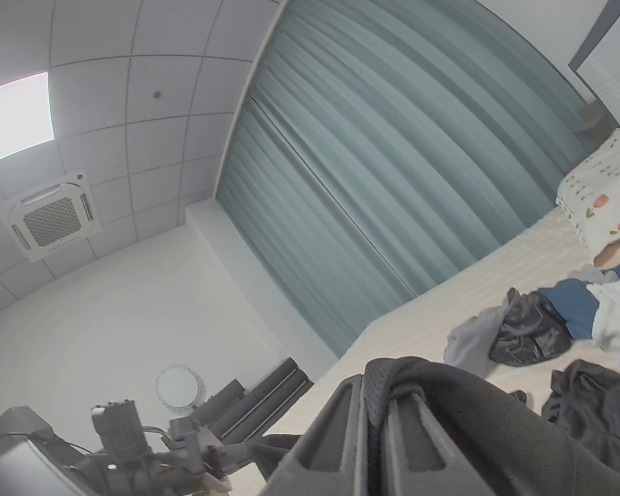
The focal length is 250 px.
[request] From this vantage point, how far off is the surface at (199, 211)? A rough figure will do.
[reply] about 335 cm
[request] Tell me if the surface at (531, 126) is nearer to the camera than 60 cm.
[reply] no
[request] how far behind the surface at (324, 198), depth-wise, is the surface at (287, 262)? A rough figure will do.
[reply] about 75 cm
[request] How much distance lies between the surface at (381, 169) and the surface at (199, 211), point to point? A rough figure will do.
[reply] about 263 cm
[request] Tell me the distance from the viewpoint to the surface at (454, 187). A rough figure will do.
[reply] about 133 cm
